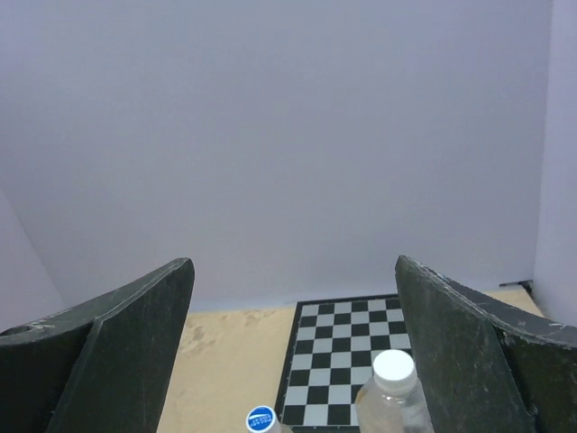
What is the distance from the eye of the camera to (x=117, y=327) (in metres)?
0.089

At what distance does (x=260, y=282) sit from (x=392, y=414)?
55.3 centimetres

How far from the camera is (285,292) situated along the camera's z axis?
856 mm

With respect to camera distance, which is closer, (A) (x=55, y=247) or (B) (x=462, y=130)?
(B) (x=462, y=130)

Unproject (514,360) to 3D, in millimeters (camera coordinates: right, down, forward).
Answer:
(42, 27, 68)

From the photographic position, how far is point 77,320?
0.265 feet

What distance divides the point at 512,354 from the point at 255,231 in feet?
2.428

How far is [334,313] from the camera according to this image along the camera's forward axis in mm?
741

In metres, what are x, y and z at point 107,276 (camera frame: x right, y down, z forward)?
(-0.494, 0.143, 0.927)

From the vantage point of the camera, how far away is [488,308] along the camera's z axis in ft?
0.291

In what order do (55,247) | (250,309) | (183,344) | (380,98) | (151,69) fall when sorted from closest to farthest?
(380,98), (151,69), (183,344), (250,309), (55,247)

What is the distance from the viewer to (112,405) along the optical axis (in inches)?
3.40

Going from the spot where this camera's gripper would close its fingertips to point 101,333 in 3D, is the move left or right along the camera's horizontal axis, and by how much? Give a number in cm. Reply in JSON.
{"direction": "left", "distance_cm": 4.4}

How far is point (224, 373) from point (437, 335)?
0.657m

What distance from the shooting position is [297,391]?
582 mm

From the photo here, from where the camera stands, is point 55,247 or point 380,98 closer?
point 380,98

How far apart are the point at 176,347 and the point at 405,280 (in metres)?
0.090

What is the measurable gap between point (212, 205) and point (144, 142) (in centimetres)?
19.2

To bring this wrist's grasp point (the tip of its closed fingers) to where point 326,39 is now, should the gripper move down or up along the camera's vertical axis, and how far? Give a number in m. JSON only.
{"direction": "up", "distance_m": 0.333}

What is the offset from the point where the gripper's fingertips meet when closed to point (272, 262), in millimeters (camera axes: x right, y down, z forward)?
(-52, 75, 675)

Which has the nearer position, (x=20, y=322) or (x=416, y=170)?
(x=416, y=170)

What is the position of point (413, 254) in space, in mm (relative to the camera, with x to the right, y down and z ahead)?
(252, 70, 760)

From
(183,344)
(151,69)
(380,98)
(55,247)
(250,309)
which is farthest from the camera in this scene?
(55,247)

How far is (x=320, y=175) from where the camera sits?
0.718 metres

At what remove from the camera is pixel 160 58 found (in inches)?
26.26

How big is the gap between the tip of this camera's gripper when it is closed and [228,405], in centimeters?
56.3

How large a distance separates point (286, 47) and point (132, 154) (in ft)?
1.305
